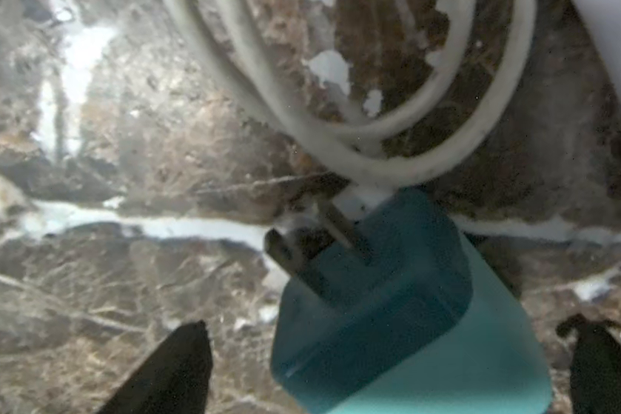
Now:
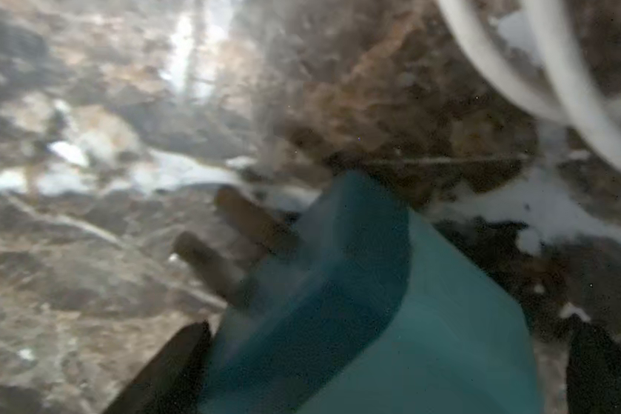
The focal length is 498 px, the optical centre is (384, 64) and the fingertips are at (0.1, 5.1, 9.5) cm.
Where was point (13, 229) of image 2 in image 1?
out of view
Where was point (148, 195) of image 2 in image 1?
[39, 240]
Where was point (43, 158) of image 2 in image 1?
out of view
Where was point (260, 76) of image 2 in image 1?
[119, 128]
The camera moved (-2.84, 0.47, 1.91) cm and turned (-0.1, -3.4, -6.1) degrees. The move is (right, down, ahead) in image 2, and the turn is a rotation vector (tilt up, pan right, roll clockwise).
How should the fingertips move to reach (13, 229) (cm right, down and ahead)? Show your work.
Match in image 1: out of view, so can't triangulate
Depth by eye ~ 10.4 cm
Right of the camera ~ -7.8 cm
Down from the camera ~ 3.2 cm
From the fingertips = (right, down, depth) - fingertips = (-7.8, 3.2, 10.4) - (0.1, 5.1, 9.5) = (-7.9, -1.9, 0.9) cm
Between the fingers? no
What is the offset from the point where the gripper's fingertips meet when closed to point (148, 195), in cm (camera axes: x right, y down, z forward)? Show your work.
Match in image 1: (39, 240)
Lens distortion: small
Corrected for the turn = (39, 240) rotated by (0.1, 3.4, 6.1) degrees = (65, 198)
Disparity in x = 65 - 148 = -83 px
Pixels from centre = 65 - 384 = -319 px
Depth = (focal length * move right - pixels from centre * move ahead) / disparity = (498 * (-2.84) - (-319) * 1.91) / (-83) = (-1414.32 - (-609.29)) / (-83) = -805.03 / (-83) = 9.7 cm
Right of the camera = (x - centre x) * depth / focal length = (148 - 384) * 9.7 / 498 = -4.6 cm
Down from the camera = (y - centre y) * depth / focal length = (195 - 64) * 9.7 / 498 = 2.6 cm
From the fingertips = (right, down, depth) - fingertips = (-4.6, 2.6, 9.7) - (0.1, 5.1, 9.5) = (-4.7, -2.5, 0.2) cm
Between the fingers? no
